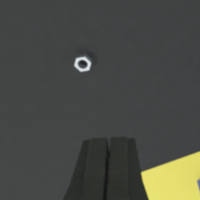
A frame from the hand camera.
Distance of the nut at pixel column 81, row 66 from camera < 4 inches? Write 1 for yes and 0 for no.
0
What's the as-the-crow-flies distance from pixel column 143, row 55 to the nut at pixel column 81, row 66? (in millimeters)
Somewhere around 41 millimeters.
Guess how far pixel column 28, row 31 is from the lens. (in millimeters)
Somewhere near 158 millimeters.
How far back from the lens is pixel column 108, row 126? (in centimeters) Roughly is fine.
20 centimeters or so.
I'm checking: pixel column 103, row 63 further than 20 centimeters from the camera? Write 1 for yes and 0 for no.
0
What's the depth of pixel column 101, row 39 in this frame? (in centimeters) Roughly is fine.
The camera is 16 centimeters from pixel column 101, row 39.
